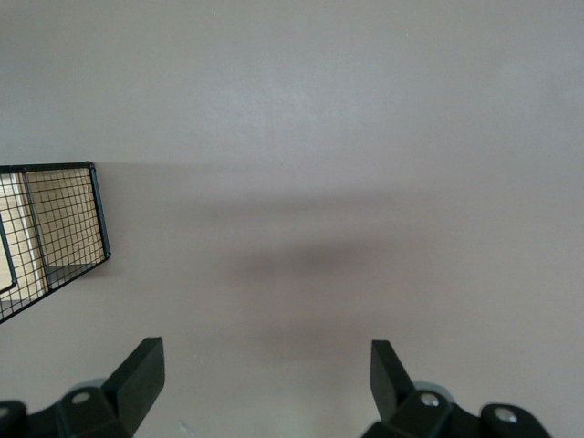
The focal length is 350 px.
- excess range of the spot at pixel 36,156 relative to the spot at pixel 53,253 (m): 0.095
